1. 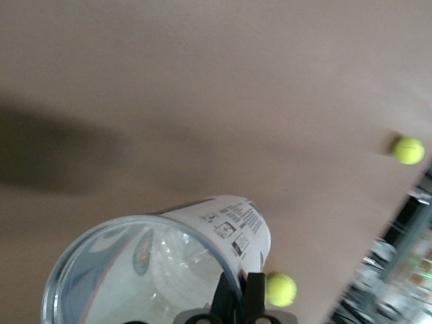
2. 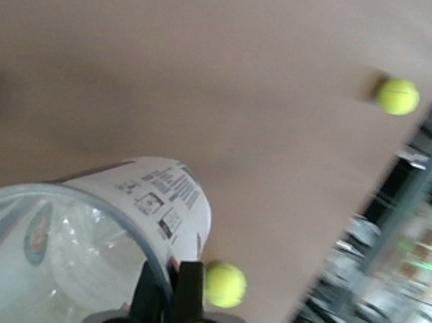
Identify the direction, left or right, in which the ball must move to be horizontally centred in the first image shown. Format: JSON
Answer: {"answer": "left"}
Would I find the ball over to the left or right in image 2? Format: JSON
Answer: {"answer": "right"}
